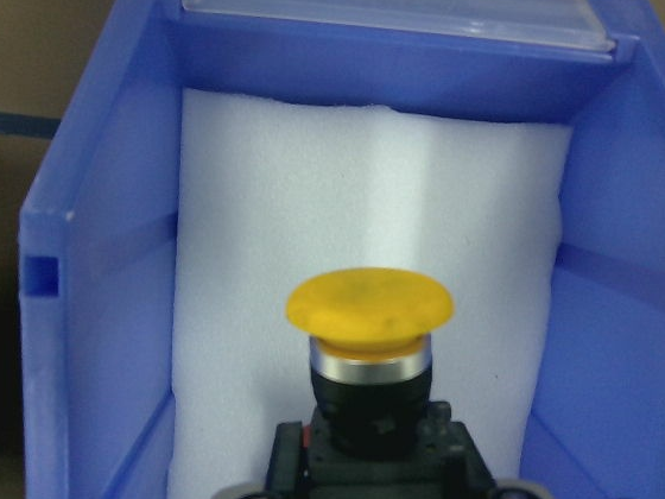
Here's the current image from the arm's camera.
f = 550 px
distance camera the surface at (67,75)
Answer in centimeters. 24.9 cm or so.
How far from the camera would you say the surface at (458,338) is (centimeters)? Close to 26.7 cm.
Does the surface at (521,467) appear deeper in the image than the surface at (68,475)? Yes.
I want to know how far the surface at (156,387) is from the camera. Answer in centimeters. About 23.9 cm from the camera.
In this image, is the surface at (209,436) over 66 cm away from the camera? No.
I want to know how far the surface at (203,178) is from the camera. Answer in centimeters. Close to 24.9 cm.
